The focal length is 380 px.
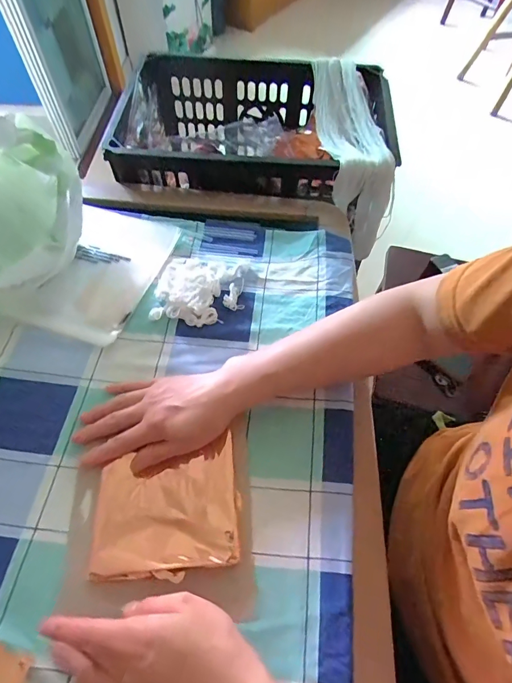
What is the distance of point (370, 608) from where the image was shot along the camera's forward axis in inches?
14.59

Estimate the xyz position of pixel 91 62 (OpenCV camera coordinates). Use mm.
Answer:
(-930, -1582, 2150)

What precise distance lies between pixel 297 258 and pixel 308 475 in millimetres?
282

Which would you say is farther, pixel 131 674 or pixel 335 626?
pixel 335 626

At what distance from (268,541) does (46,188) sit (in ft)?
1.771

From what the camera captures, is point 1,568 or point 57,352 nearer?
point 1,568

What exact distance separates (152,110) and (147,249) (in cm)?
39.6

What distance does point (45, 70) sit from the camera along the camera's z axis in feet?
5.456

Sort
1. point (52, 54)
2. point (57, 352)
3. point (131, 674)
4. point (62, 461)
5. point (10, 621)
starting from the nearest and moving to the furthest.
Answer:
point (131, 674)
point (10, 621)
point (62, 461)
point (57, 352)
point (52, 54)

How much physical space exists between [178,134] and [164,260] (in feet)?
1.532

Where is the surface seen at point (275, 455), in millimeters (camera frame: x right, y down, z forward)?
(20, 114, 380)

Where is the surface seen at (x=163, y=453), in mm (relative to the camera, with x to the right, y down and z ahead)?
(-88, 106, 359)

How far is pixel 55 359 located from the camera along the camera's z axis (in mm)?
426

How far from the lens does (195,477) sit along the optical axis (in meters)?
0.361

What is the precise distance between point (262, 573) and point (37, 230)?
515 millimetres

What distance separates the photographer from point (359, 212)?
61.6cm

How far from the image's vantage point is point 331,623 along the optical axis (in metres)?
0.305

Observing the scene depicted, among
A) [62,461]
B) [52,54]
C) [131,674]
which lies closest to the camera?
[131,674]

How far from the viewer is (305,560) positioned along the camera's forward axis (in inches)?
13.00

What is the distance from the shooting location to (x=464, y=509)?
0.297 m

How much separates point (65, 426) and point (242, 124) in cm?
71.5

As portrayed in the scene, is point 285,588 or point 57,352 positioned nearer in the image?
point 285,588

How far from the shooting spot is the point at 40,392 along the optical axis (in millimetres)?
410
